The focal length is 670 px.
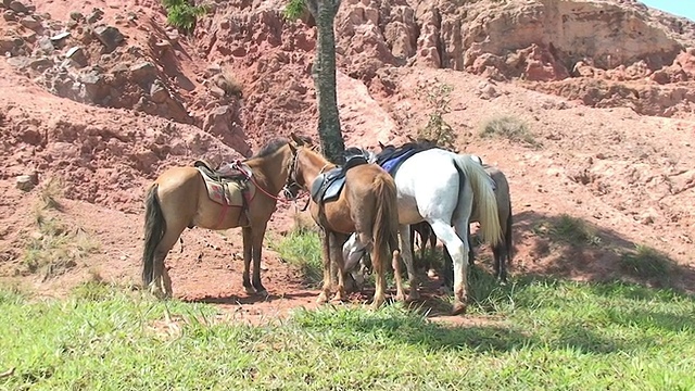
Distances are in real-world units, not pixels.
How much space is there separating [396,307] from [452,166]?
1.70 meters

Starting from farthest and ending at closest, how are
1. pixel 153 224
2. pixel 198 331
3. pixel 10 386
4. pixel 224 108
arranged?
pixel 224 108 → pixel 153 224 → pixel 198 331 → pixel 10 386

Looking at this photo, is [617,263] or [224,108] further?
[224,108]

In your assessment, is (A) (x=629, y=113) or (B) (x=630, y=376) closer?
(B) (x=630, y=376)

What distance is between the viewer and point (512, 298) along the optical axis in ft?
24.7

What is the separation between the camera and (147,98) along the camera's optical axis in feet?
44.0

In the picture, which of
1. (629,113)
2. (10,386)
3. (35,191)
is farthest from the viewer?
(629,113)

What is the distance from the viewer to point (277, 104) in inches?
601

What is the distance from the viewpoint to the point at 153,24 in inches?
616

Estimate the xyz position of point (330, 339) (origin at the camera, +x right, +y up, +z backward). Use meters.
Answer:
(-0.13, -1.14, -5.29)

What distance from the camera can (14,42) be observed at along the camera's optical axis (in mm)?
12891

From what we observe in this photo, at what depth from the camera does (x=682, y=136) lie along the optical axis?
16516mm

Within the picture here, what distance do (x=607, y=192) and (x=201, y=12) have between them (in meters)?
9.63

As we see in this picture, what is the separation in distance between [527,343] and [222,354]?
8.21ft

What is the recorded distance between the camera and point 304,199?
43.0 feet

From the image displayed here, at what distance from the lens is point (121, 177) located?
1112 centimetres

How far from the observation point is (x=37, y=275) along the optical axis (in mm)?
8602

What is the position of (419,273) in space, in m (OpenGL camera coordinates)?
(1.05, -1.12, -9.66)

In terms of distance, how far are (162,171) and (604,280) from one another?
7538 millimetres

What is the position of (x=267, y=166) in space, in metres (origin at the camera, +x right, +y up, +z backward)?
(-1.06, 0.38, -8.84)

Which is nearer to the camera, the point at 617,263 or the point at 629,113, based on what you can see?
the point at 617,263

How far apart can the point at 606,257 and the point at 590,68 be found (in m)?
10.1

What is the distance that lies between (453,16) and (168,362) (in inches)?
645
